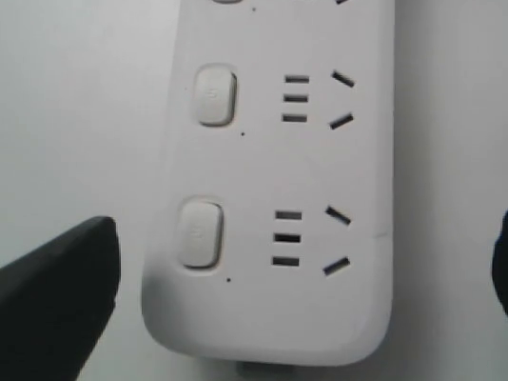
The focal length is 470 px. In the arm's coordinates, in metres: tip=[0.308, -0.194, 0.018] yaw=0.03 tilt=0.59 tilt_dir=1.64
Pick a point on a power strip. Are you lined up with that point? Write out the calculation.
Power strip: at (285, 153)
Where the gripper would land: (309, 265)
Offset right in the picture: about -0.006 m
Offset up in the picture: about 0.028 m
Picture right, in the arm's axes = (cos(yaw), sin(yaw)) = (cos(0.03), sin(0.03)) = (1.000, 0.030)
Picture up, in the arm's axes = (-sin(yaw), cos(yaw)) = (-0.030, 1.000)
Move = offset right * picture right + offset up * picture up = -0.006 * (1.000, 0.030) + 0.028 * (-0.030, 1.000) = (-0.007, 0.028) m
Target = tip + move = (0.308, -0.194) + (-0.007, 0.028) = (0.301, -0.166) m
Length of the move = sqrt((-0.007)^2 + 0.028^2) = 0.029 m
Lined up (within 0.02 m)? 0.029 >= 0.02, so no
